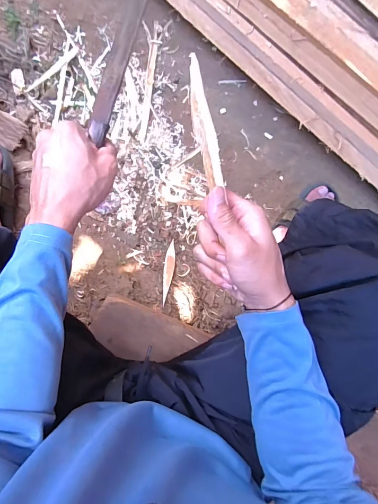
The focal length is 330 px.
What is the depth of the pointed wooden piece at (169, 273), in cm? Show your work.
Edges: (171, 241), (164, 305)
Real span ≈ 15.9 cm
Span in the image = √((171 − 164)² + (305 − 241)²) = 64 px
Distance = focal length × real span / span in the image = 330 × 15.9 / 64 = 82.0 cm
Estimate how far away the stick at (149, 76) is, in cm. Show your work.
Edges: (147, 27), (141, 143)
Real span ≈ 27.1 cm
Span in the image = √((147 − 141)² + (143 − 27)²) = 116 px
Distance = focal length × real span / span in the image = 330 × 27.1 / 116 = 77.1 cm
